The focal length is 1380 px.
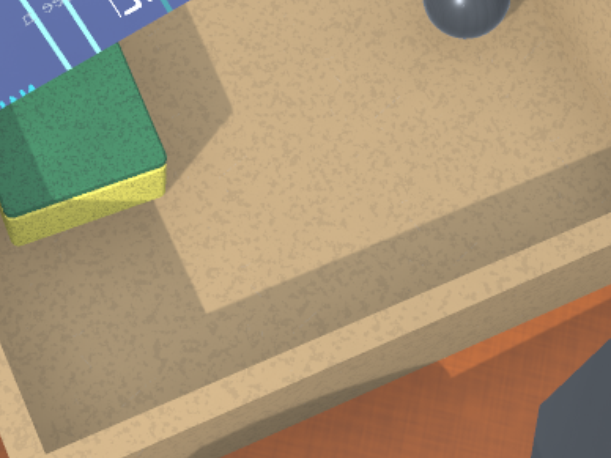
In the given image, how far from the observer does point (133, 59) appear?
0.595 meters

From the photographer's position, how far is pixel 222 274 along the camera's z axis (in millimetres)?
563

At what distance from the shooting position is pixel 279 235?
0.572m

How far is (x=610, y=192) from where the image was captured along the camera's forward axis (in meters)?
0.596

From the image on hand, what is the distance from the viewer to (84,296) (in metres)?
0.554

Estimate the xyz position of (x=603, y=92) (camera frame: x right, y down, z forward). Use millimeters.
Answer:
(130, -60, 598)

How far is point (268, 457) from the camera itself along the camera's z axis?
541 mm

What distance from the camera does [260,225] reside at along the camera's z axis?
0.573 meters

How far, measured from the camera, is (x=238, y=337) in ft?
1.818

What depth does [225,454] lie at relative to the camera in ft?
1.763
